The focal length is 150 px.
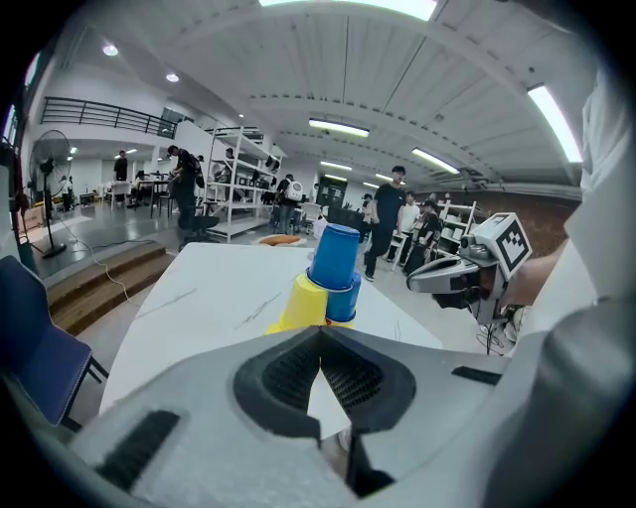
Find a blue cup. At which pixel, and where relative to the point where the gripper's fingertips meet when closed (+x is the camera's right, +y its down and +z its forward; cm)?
(334, 255), offset (1.2, -5.0, 7.3)

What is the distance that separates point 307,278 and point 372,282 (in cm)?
231.3

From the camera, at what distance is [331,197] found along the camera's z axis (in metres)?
5.459

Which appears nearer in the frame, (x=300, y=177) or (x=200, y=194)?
(x=200, y=194)

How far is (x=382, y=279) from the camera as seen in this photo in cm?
249.4

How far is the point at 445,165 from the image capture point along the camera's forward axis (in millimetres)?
2427

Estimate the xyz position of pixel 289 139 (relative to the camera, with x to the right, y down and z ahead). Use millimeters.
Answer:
(-941, -3762, 4222)

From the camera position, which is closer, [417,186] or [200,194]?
[200,194]

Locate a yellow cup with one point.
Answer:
(301, 302)

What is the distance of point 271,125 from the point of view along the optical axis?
3.356m

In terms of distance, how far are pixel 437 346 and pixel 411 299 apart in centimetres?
210.2

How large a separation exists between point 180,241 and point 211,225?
0.587 metres

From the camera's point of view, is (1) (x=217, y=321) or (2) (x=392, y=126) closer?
(1) (x=217, y=321)

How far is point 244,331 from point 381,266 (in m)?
3.204

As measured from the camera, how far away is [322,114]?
2.584 m

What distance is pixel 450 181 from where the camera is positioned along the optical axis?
326.2cm

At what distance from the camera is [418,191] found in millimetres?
5346

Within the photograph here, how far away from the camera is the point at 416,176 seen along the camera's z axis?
4.621m

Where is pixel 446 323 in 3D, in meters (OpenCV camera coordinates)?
(1.729, 0.961, 1.542)
